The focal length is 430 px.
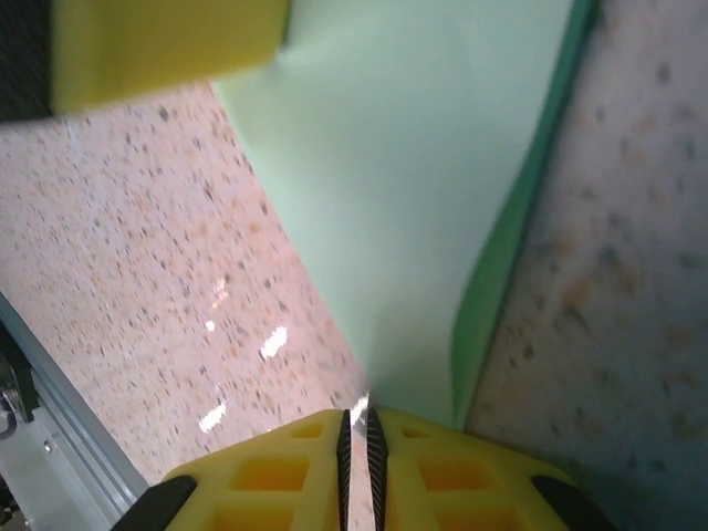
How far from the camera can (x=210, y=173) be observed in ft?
0.34

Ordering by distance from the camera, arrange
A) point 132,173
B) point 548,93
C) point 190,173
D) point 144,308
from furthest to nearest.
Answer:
point 144,308 → point 132,173 → point 190,173 → point 548,93

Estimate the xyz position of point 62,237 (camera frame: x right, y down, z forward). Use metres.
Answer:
(-0.129, -0.014, 0.188)

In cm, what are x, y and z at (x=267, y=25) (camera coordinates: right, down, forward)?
(-1.4, -3.9, 6.8)

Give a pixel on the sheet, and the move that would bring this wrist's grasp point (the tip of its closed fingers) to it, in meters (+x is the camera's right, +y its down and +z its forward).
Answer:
(408, 165), offset (0.007, -0.051, -0.024)

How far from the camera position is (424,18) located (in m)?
0.06

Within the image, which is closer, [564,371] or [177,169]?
[564,371]

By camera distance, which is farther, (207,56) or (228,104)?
(228,104)

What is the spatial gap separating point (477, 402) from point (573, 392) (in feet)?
0.06

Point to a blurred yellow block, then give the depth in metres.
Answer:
(165, 43), 0.053 metres

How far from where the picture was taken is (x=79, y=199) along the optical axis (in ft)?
0.54

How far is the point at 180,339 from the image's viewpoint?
0.14m

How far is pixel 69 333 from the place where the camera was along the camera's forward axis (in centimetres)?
22.8

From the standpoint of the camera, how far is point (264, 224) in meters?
0.10

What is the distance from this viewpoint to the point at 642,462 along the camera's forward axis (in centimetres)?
6.0

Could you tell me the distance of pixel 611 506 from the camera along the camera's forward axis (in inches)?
2.55

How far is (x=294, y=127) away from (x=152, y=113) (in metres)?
0.05

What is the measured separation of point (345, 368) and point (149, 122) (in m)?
0.08

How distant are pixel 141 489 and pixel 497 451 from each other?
0.23 metres
